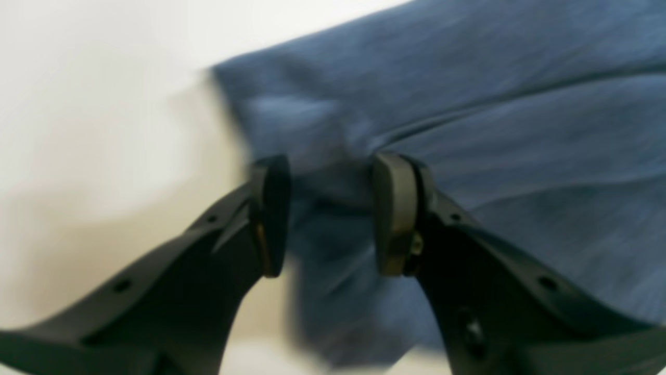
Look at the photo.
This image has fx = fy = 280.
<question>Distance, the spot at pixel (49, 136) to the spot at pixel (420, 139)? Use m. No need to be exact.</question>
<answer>About 0.22 meters, straight-line.</answer>
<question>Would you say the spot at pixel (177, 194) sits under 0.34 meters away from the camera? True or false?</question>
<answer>True.</answer>
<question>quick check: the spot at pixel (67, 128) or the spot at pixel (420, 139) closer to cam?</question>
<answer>The nearer one is the spot at pixel (420, 139).</answer>
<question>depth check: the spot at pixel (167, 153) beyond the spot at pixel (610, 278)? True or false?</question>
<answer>True.</answer>
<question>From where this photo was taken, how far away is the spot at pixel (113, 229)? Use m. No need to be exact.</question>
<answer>It's 0.17 meters away.</answer>
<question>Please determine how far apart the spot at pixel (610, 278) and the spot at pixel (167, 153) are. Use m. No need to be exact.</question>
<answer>approx 0.22 meters</answer>
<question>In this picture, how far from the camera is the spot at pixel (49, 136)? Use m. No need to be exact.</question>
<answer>Around 0.17 meters.</answer>
